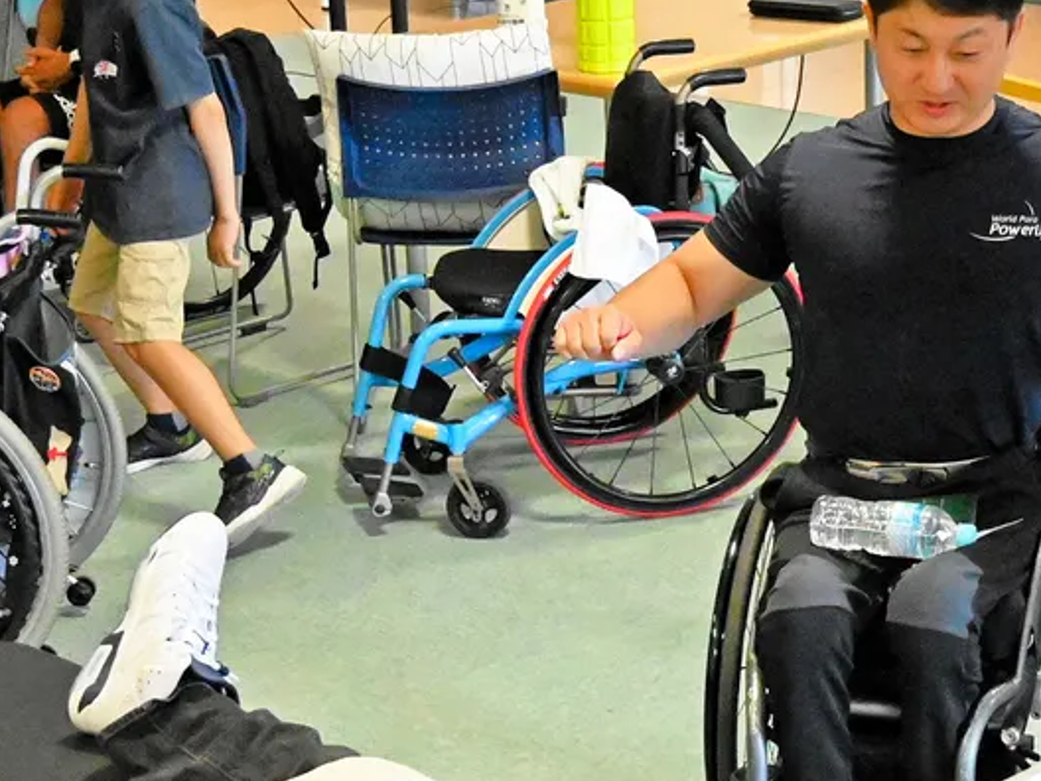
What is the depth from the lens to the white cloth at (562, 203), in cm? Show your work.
Opposite edges: (558, 157), (558, 239)
Real size across the view ~ 15.0 cm
Size in the image = 239 - 157 = 82 px
Focal length ~ 2160 px
Depth = focal length * real size / size in the image = 2160 * 15.0 / 82 = 395.1 cm
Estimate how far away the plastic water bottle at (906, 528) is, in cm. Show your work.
Opposite edges: (809, 524), (981, 536)
Real size across the view ~ 20.0 cm
Size in the image = sqrt((981 - 809)**2 + (536 - 524)**2) = 172 px
Depth = focal length * real size / size in the image = 2160 * 20.0 / 172 = 251.2 cm
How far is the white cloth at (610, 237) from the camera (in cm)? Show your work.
Opposite edges: (591, 182), (591, 306)
Real size across the view ~ 18.9 cm
Size in the image = 306 - 182 = 124 px
Depth = focal length * real size / size in the image = 2160 * 18.9 / 124 = 329.2 cm
